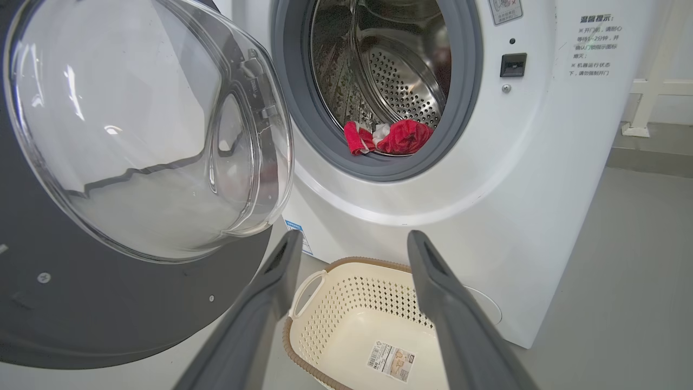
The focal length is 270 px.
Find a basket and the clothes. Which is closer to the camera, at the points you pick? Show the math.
Basket: at (335, 319), depth ≈ 57.3 cm
Clothes: at (390, 138), depth ≈ 47.1 cm
Depths: 47.1 < 57.3
Answer: clothes
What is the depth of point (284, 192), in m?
0.35
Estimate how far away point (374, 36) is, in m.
0.68
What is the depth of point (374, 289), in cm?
56.6
